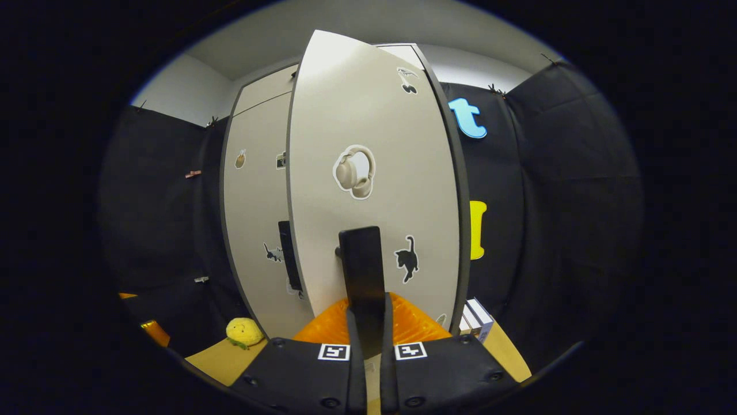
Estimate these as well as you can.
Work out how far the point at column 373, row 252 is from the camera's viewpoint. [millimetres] 107 millimetres
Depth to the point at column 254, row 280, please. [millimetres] 165 millimetres
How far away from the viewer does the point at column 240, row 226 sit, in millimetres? 167 millimetres
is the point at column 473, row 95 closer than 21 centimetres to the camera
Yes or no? no
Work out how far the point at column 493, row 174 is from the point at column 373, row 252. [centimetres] 58.6 centimetres
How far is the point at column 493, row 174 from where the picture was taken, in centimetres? 49.6 centimetres
